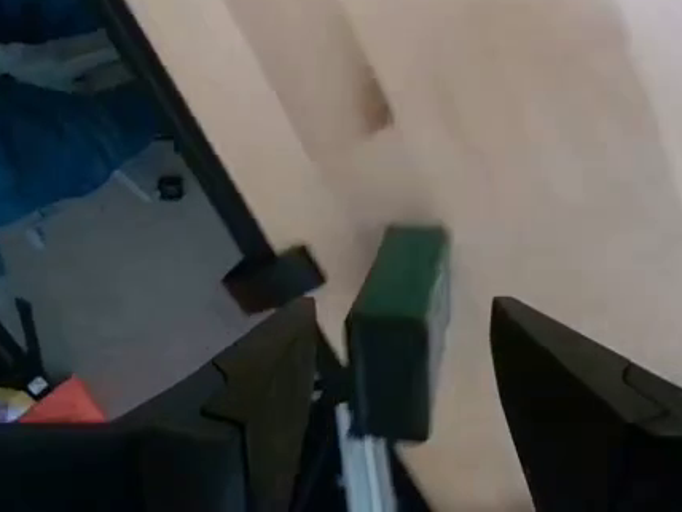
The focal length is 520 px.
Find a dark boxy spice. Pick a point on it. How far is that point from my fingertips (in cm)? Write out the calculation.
Where the fingertips would meet: at (404, 314), depth: about 10.9 cm
Dark boxy spice: at (399, 326), depth: about 18.1 cm
Forward = object depth - fingertip depth = 18.1 - 10.9 = 7.2 cm
Right of the fingertips: about 0.5 cm
Down from the fingertips: about 1.6 cm
Distance = sqrt(forward^2 + right^2 + down^2) = sqrt(7.2^2 + 0.5^2 + 1.6^2) = 7.4 cm
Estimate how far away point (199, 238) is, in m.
1.326
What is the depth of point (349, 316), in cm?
18.6
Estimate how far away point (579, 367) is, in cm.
7.2
